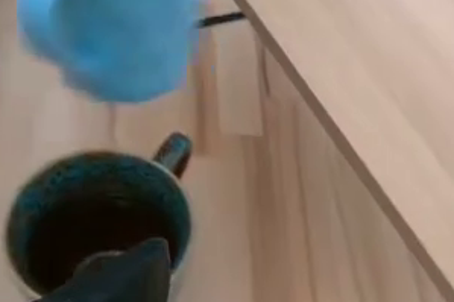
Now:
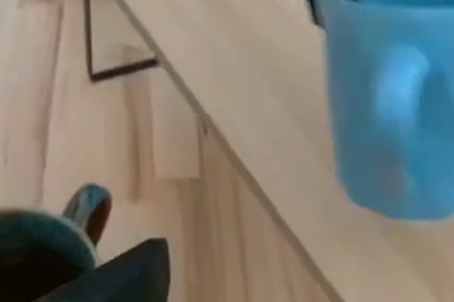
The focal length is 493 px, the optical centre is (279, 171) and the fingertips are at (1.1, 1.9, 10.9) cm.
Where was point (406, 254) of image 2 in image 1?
out of view
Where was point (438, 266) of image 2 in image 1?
out of view
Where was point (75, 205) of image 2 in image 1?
[163, 151]
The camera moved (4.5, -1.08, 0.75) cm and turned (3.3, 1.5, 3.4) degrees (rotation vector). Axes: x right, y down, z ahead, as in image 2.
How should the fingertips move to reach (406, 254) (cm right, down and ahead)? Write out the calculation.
Match in image 1: out of view, so can't triangulate
Depth: about 28.7 cm
Right of the camera = (x - centre x) * depth / focal length = (406 - 279) * 28.7 / 493 = 7.4 cm
Down from the camera = (y - centre y) * depth / focal length = (254 - 171) * 28.7 / 493 = 4.8 cm
Offset = (right, down, depth) - fingertips = (7.4, 4.8, 28.7) - (1.1, 1.9, 10.9) = (6.3, 2.9, 17.8) cm
Between the fingers? no
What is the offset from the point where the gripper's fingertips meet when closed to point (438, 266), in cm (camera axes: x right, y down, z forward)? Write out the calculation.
Match in image 1: out of view, so can't triangulate
Depth: about 28.7 cm
Right of the camera = (x - centre x) * depth / focal length = (438 - 279) * 28.7 / 493 = 9.3 cm
Down from the camera = (y - centre y) * depth / focal length = (266 - 171) * 28.7 / 493 = 5.5 cm
Offset = (right, down, depth) - fingertips = (9.3, 5.5, 28.7) - (1.1, 1.9, 10.9) = (8.2, 3.6, 17.8) cm
Between the fingers? no
